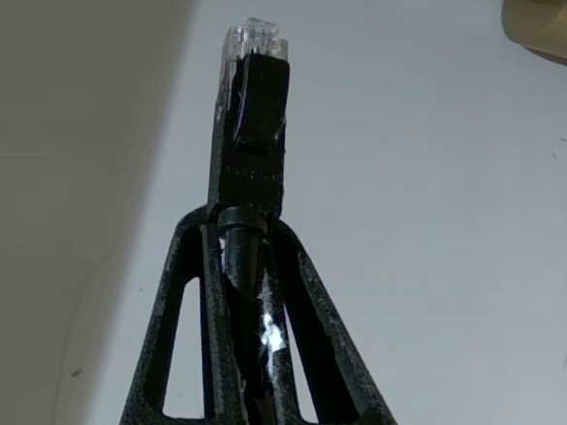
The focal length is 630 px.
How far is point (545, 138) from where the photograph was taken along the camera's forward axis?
57.3cm

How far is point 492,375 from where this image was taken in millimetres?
488

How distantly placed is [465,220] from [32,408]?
35.5cm

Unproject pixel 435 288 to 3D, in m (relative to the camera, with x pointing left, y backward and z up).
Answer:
(-0.111, -0.498, -0.058)

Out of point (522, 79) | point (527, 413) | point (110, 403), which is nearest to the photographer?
point (110, 403)

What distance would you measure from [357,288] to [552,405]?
0.168 meters

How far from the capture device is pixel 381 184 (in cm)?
51.6

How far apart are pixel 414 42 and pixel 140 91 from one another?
0.786 feet

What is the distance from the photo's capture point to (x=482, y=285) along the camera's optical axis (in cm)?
51.1

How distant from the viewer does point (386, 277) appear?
0.490 metres

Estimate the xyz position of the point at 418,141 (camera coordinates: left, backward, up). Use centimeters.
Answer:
(-10.5, -53.8, 5.6)

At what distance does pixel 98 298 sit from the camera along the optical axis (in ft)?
1.384

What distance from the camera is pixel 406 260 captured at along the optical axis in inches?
19.65

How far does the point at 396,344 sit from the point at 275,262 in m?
0.382

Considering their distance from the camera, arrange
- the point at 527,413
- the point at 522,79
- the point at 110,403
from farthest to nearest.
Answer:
1. the point at 522,79
2. the point at 527,413
3. the point at 110,403

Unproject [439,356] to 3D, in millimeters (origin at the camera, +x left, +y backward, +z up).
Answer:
(-111, -481, -106)

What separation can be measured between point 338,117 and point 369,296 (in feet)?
0.479

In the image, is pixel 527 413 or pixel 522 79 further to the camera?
pixel 522 79

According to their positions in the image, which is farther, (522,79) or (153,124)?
(522,79)

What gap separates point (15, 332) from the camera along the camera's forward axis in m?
0.398

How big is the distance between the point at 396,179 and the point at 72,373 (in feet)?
0.946

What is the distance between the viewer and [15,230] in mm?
421
